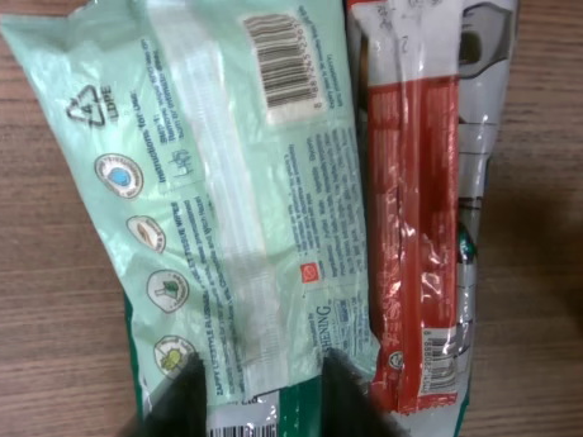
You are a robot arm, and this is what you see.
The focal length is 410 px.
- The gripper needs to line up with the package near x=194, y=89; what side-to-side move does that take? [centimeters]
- Left 1.7 cm
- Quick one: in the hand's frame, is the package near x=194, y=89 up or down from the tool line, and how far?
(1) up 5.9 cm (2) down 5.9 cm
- 1
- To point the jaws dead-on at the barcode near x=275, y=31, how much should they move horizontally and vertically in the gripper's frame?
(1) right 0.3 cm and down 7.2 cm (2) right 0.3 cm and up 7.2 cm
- 2
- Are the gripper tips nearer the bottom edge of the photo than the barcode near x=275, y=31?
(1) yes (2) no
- 1
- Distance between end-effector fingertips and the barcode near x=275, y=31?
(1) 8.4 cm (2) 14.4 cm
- 1
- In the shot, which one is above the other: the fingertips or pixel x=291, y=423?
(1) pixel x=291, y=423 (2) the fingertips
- 2
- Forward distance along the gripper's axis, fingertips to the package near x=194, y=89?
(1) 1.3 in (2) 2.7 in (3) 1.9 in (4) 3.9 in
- 1
